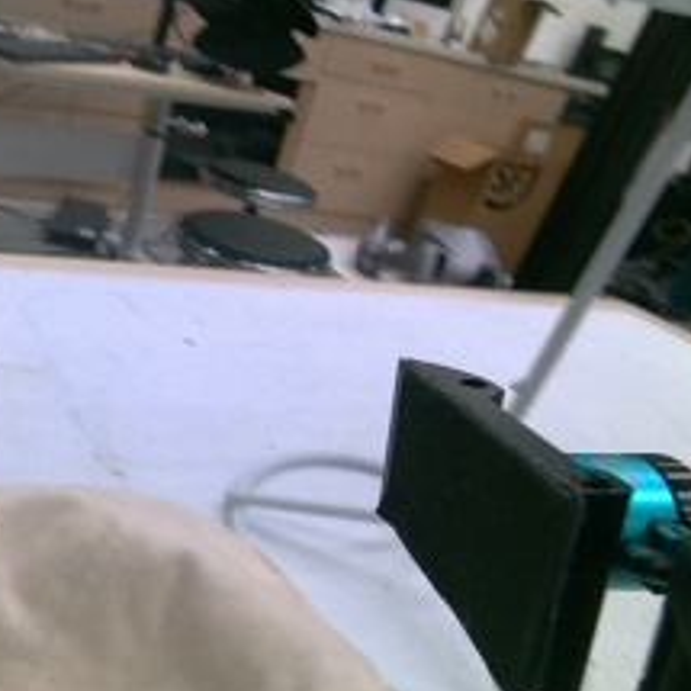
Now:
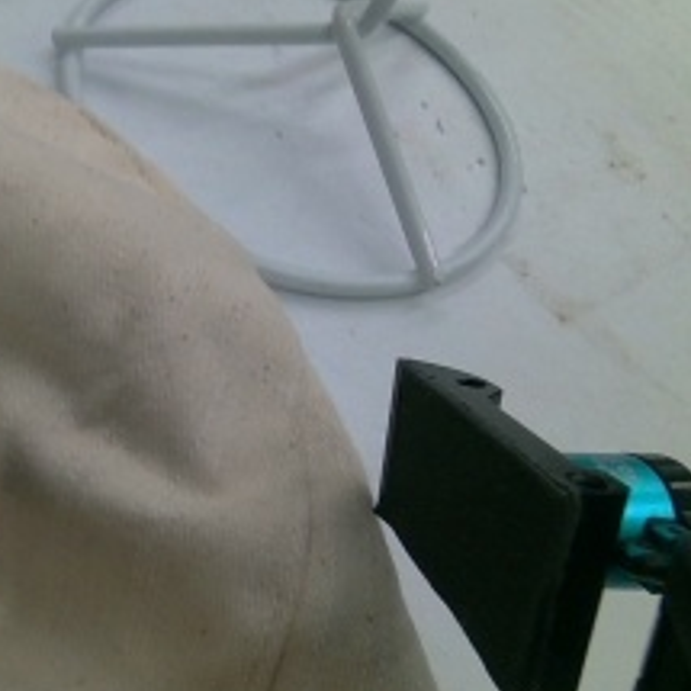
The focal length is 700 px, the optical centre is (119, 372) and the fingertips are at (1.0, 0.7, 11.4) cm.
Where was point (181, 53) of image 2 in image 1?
[314, 518]
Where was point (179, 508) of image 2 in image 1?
out of view
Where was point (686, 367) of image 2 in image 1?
out of view
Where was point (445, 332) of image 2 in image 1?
out of view
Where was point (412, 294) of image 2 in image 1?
out of view
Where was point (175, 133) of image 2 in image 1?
[309, 575]
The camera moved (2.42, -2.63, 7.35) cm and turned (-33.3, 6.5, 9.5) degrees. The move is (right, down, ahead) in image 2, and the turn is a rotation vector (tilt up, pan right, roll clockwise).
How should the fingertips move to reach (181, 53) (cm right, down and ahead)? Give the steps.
Match in image 1: (314, 518)
Lens distortion: small
Corrected for the turn = (314, 518) rotated by (33.3, -6.5, -9.5) degrees = (225, 69)
Parallax in x = 225 - 181 = 44 px
Pixels from centre = 225 - 119 = 106 px
Depth = (focal length * move right - pixels from centre * move ahead) / parallax = (700 * 2.42 - 106 * 7.35) / 44 = (1694 - 779.1) / 44 = 914.9 / 44 = 20.8 cm
Right of the camera = (x - centre x) * depth / focal length = (181 - 119) * 20.8 / 700 = 1.8 cm
Down from the camera = (y - centre y) * depth / focal length = (53 - 372) * 20.8 / 700 = -9.5 cm
From the fingertips = (right, down, depth) - fingertips = (1.8, -9.5, 20.8) - (1.0, 0.7, 11.4) = (0.8, -10.2, 9.4) cm
Would closing now pinch that exact spot? no
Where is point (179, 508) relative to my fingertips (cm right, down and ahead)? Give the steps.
Match in image 1: out of view, so can't triangulate
Depth: about 8.8 cm
Right of the camera = (x - centre x) * depth / focal length = (179 - 119) * 8.8 / 700 = 0.8 cm
Down from the camera = (y - centre y) * depth / focal length = (508 - 372) * 8.8 / 700 = 1.7 cm
From the fingertips = (right, down, depth) - fingertips = (0.8, 1.7, 8.8) - (1.0, 0.7, 11.4) = (-0.2, 1.0, -2.6) cm
Would closing now pinch that exact spot? maybe
